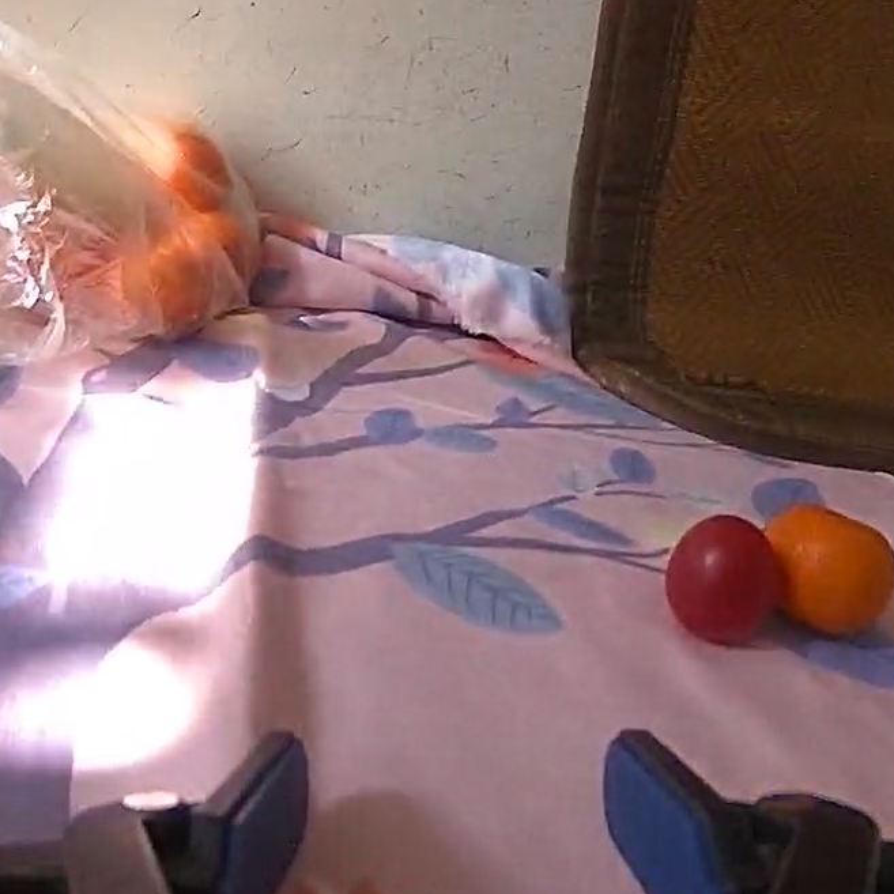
Operator: Taking min over x of the image's centre point and the pink floral cloth at [173, 674], which would be picked, the centre or the object?
1. the object
2. the centre
Robot: 1
Operator: If the camera pans steadily, which direction, right or left, keeps the small orange at [830, 568] in view the longest?
1. left
2. right
Robot: 2
